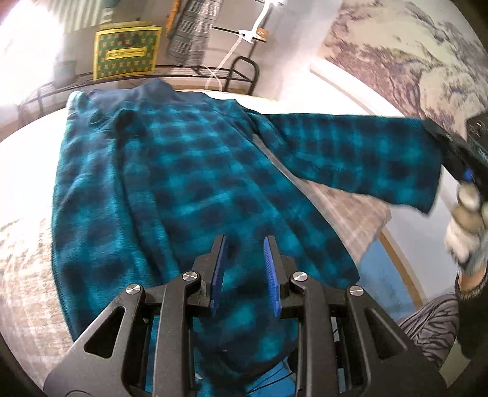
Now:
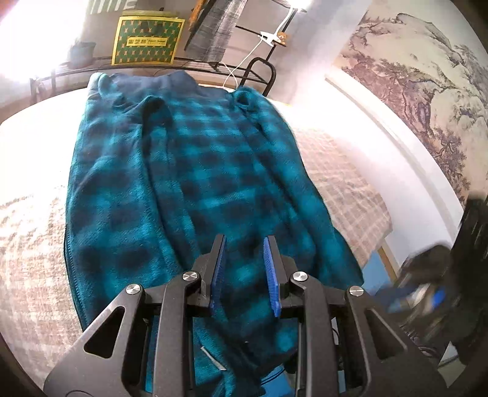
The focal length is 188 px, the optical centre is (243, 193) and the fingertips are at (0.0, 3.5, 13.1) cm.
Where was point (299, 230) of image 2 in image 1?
[281, 230]
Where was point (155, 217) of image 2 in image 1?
[128, 230]
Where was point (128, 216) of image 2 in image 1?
[104, 230]
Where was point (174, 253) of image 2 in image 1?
[147, 264]
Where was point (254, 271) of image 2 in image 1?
[240, 272]
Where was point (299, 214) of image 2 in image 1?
[282, 213]
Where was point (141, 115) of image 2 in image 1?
[115, 129]
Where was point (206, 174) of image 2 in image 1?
[180, 181]
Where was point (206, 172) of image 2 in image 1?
[180, 178]
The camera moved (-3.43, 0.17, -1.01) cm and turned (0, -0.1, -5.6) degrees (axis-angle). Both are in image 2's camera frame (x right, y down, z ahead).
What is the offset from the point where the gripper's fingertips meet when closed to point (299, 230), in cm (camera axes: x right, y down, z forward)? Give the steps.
Match in image 1: (281, 230)
Lens distortion: too large to triangulate
Depth by eye ~ 27.3 cm
Right of the camera ~ 8.5 cm
Down from the camera ~ 5.5 cm
From the fingertips = (right, down, depth) - fingertips = (8.5, 5.5, 27.3) - (0.0, 3.5, 13.1) = (8.5, 2.0, 14.2) cm
If I closed now, would that point be between the fingertips? no
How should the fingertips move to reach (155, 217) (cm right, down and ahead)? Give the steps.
Match in image 1: (128, 230)
Lens distortion: too large to triangulate
Depth by eye ~ 18.9 cm
Right of the camera ~ -9.6 cm
Down from the camera ~ 2.6 cm
From the fingertips = (right, down, depth) - fingertips = (-9.6, 2.6, 18.9) - (0.0, 3.5, 13.1) = (-9.6, -0.9, 5.8) cm
If I closed now, would that point be between the fingertips? no
